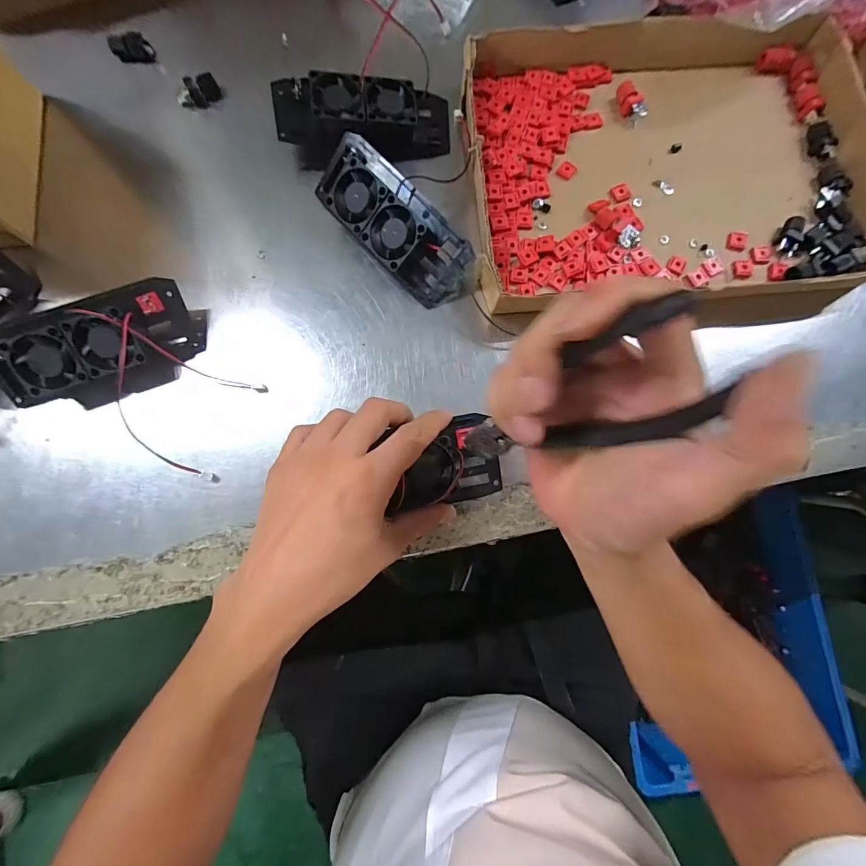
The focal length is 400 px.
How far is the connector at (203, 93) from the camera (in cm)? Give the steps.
Endpoints: (177, 95), (224, 95)
Physical span ≈ 4.0 cm
Span in pixels = 224 - 177 = 47 px
Depth = focal length * physical span / span in pixels = 400 * 4.0 / 47 = 34.0 cm
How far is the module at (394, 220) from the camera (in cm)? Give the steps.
Endpoints: (332, 157), (466, 293)
Physical span ≈ 14.4 cm
Span in pixels = sqrt((466 - 332)^2 + (293 - 157)^2) = 191 px
Depth = focal length * physical span / span in pixels = 400 * 14.4 / 191 = 30.2 cm
